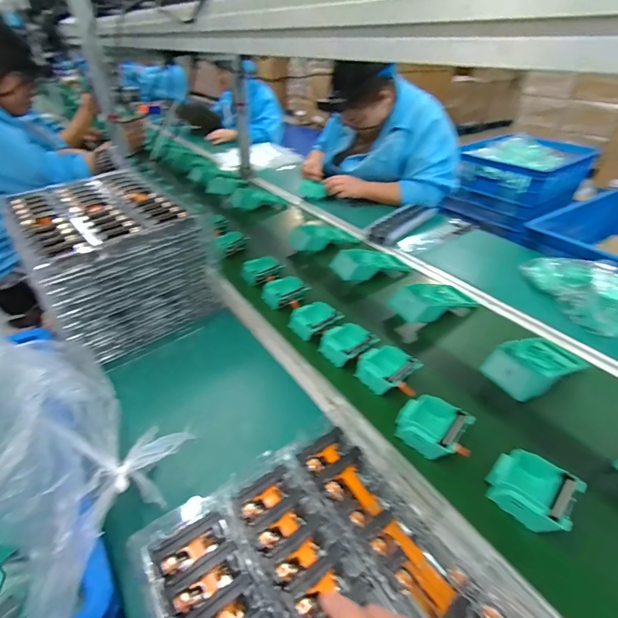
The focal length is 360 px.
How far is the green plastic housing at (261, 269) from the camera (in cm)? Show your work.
Endpoints: (241, 276), (282, 266)
True span ~ 9.9 cm
Span in the image = sqrt((282 - 241)**2 + (276 - 266)**2) = 42 px
Distance from the camera = focal length * true span / span in the image = 360 * 9.9 / 42 = 84.9 cm
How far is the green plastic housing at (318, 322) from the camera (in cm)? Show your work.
Endpoints: (291, 331), (330, 306)
True span ~ 8.8 cm
Span in the image = sqrt((330 - 291)**2 + (331 - 306)**2) = 46 px
Distance from the camera = focal length * true span / span in the image = 360 * 8.8 / 46 = 68.9 cm
